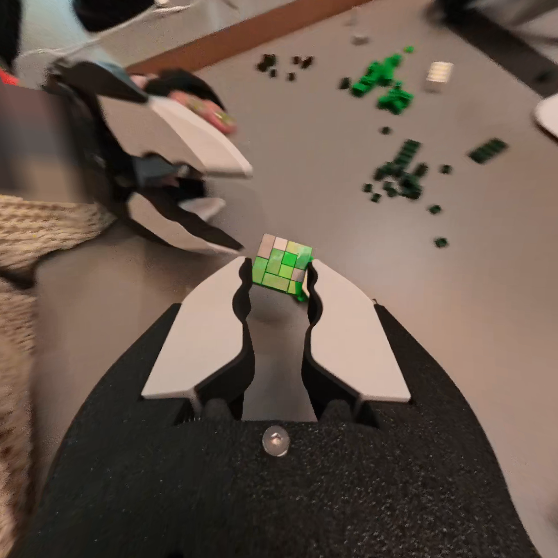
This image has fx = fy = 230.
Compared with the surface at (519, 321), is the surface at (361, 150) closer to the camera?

no

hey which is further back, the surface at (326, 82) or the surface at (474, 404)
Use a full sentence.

Comparing the surface at (474, 404) and the surface at (326, 82), the more distant object is the surface at (326, 82).

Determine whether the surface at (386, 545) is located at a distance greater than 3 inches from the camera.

no

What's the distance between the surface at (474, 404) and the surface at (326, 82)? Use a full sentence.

In the real scene, the surface at (474, 404) and the surface at (326, 82) are separated by 14.5 inches, point to point.

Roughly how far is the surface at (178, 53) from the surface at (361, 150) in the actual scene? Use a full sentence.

The 3D distance between the surface at (178, 53) and the surface at (361, 150) comes to 11.5 inches.

